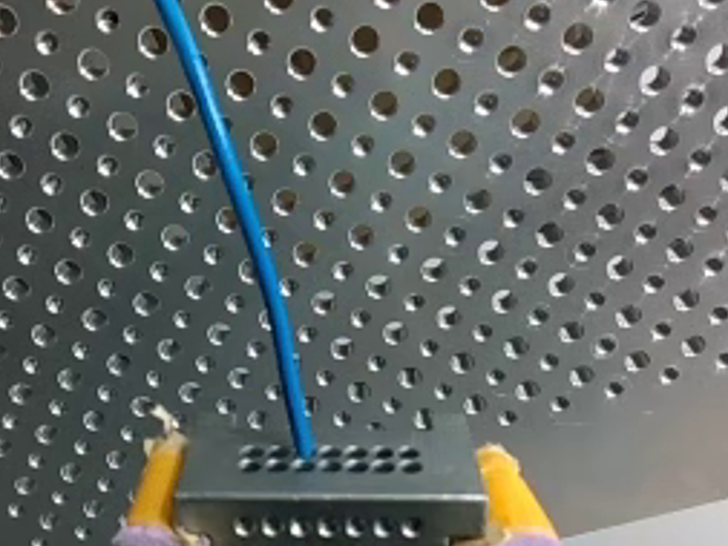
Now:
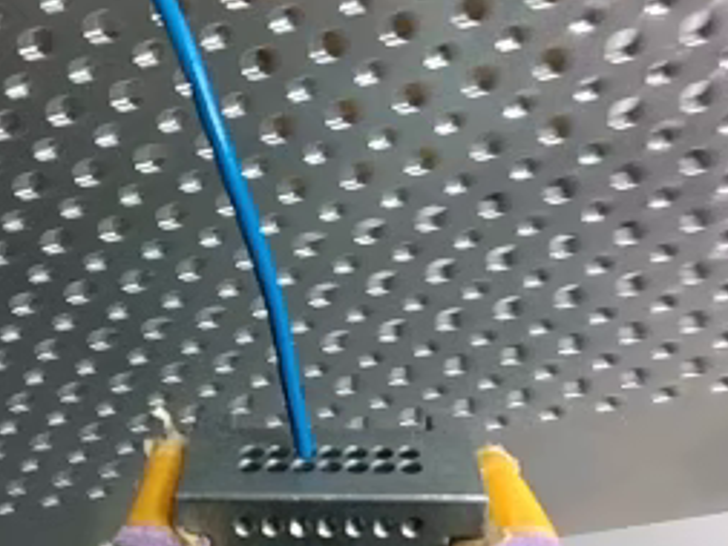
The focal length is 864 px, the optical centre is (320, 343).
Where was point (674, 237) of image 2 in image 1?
[655, 221]
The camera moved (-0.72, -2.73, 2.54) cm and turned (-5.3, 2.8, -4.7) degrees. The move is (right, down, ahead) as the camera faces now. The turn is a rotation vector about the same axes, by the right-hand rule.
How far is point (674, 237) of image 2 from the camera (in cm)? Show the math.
Match in image 1: (655, 221)
Lens distortion: small
With the camera's turn undone = (655, 221) rotated by (5.3, -2.8, 4.7) degrees = (624, 168)
Parallax in y = 168 - 237 = -69 px
Pixels from centre = 168 - 343 = -175 px
Depth = (focal length * move down - pixels from centre * move ahead) / parallax = (864 * (-2.73) - (-175) * 2.54) / (-69) = (-2358.72 - (-444.5)) / (-69) = -1914.22 / (-69) = 27.7 cm
